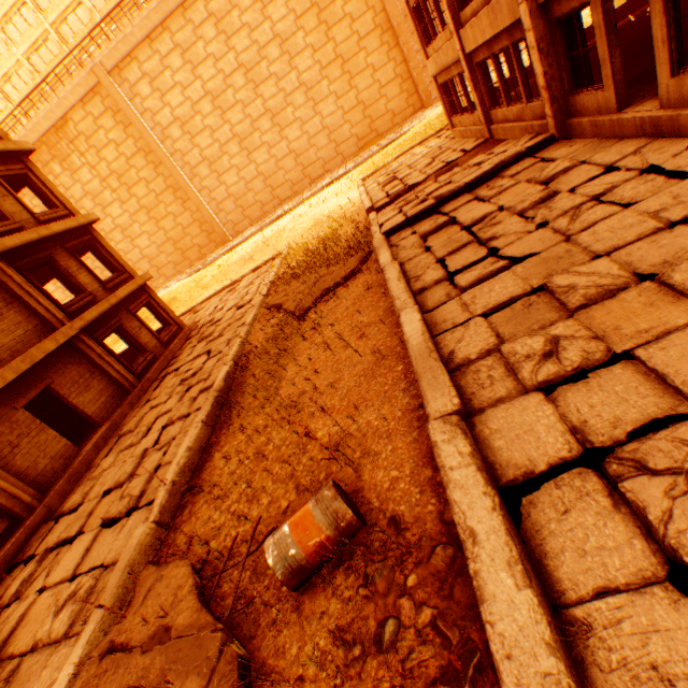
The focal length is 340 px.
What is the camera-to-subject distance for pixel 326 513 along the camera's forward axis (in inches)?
128

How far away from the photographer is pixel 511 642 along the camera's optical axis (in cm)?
198

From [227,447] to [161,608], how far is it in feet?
10.6

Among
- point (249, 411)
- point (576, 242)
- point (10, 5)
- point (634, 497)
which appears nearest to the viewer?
point (634, 497)

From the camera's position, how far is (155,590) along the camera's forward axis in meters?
4.35

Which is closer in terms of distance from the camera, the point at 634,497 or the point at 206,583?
the point at 634,497

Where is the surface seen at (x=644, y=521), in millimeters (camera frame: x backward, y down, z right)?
(-2215, 1145, 1935)

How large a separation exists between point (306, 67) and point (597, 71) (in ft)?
96.4

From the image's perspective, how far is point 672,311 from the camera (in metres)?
3.26

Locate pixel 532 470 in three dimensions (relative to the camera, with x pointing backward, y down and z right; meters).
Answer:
(-2.83, 1.04, 1.55)

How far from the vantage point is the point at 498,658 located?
197 cm

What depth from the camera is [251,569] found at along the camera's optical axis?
391 cm

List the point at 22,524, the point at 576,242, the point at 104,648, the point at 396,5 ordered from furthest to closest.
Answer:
the point at 396,5 > the point at 22,524 > the point at 576,242 > the point at 104,648

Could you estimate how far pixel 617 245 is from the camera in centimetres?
439

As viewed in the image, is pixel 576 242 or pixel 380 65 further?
pixel 380 65

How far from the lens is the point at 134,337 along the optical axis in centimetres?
1430

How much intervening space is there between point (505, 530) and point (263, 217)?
39866 millimetres

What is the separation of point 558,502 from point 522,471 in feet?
1.10

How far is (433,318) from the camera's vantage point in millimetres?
5453

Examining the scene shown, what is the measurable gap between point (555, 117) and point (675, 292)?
737cm

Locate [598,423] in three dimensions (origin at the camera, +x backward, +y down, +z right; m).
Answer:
(-2.87, 0.66, 2.12)

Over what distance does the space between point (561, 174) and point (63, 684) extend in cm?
1123

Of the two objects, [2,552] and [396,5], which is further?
[396,5]
